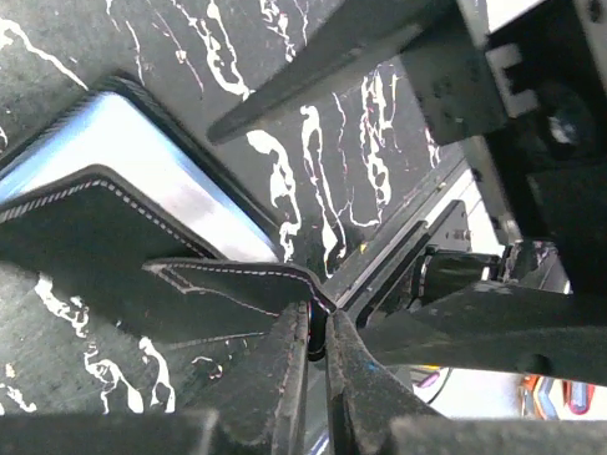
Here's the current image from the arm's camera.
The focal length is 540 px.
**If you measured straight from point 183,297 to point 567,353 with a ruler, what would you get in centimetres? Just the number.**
12.9

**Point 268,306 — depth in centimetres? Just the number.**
17.3

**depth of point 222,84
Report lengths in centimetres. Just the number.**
27.8

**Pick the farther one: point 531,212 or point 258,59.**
point 258,59

